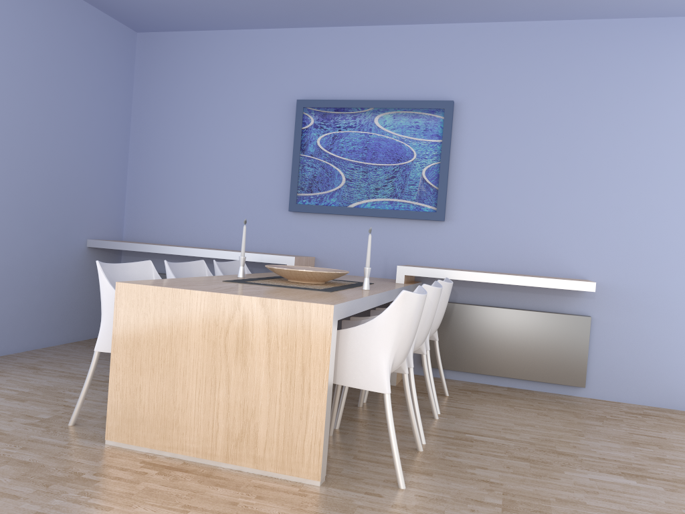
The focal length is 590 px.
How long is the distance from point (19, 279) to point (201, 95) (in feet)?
6.83

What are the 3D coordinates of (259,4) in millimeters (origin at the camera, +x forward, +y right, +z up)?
(4428, -617, 1885)

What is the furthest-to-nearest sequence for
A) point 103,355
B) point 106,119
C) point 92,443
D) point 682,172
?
point 106,119
point 103,355
point 682,172
point 92,443

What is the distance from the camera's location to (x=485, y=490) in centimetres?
243

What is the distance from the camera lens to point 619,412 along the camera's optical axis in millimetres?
3885

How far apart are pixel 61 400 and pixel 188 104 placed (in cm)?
285

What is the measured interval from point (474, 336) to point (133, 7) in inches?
145

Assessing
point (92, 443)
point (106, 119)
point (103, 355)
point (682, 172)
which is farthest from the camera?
point (106, 119)

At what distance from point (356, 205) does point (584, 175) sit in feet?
5.50

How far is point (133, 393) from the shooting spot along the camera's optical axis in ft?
8.44

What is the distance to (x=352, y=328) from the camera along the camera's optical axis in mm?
2468

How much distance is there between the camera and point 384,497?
2281mm

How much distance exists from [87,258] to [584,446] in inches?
155

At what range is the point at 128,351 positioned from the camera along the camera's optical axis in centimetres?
258

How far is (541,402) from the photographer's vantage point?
400cm

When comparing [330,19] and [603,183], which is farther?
[330,19]

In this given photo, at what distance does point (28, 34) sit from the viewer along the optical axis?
4139mm

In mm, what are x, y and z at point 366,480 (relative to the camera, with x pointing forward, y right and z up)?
(2431, 100, -917)

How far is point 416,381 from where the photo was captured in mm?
4357

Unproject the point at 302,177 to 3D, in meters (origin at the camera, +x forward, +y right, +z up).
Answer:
(4.77, -0.32, 0.64)

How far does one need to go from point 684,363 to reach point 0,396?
14.0ft

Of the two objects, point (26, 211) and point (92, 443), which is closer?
point (92, 443)

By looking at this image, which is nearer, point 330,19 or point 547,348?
point 547,348
